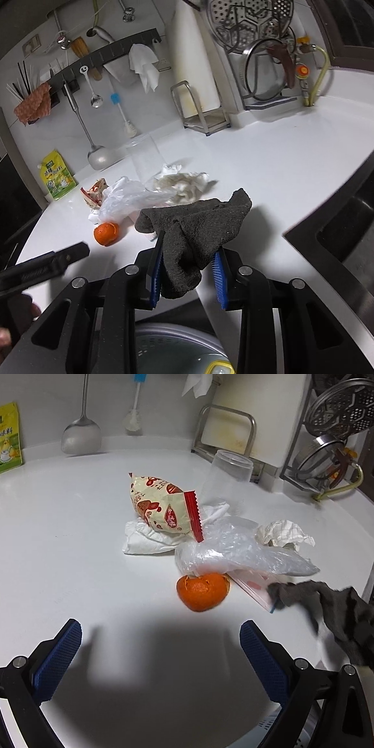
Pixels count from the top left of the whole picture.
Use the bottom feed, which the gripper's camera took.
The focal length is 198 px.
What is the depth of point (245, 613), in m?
0.17
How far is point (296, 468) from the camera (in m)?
0.36
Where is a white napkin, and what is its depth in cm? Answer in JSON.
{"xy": [147, 540], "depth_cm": 18.1}
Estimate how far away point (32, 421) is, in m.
0.30
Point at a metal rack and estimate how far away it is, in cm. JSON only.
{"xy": [225, 434], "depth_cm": 40.1}
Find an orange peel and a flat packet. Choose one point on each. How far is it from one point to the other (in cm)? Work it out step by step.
Orange peel: at (203, 590), depth ≈ 14.6 cm
Flat packet: at (252, 590), depth ≈ 18.2 cm
Difference across the image ≈ 6.1 cm
Depth difference = 18.2 - 14.6 = 3.6 cm
Distance = √(difference across the image² + depth difference²) = √(6.1² + 3.6²) = 7.1 cm
